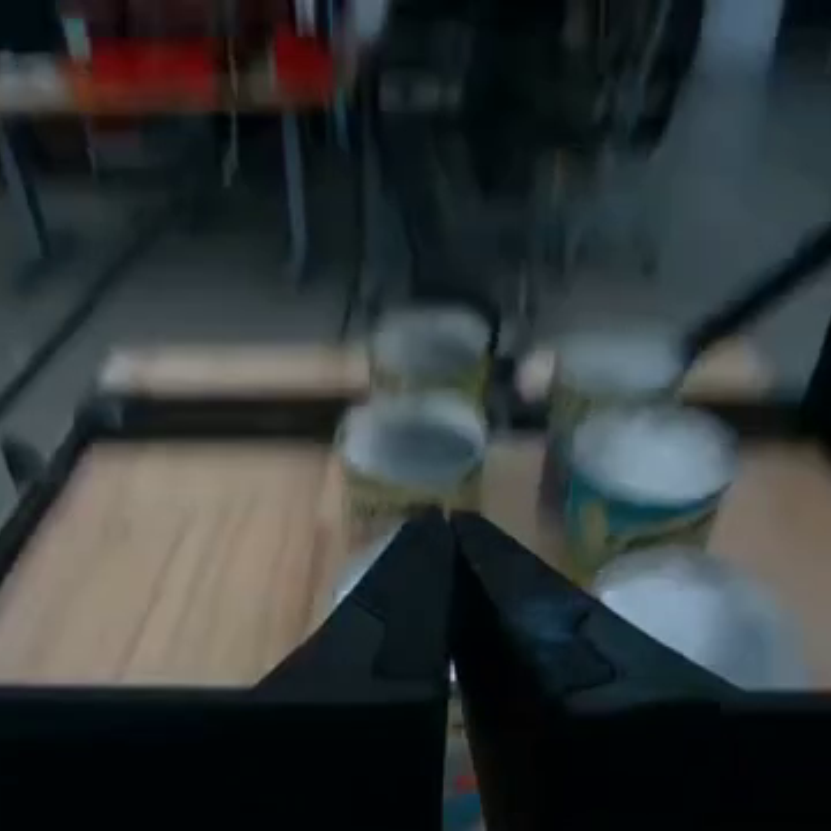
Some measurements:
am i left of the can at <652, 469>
yes
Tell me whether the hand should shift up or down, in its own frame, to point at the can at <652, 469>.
down
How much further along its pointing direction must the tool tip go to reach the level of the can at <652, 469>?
186 millimeters
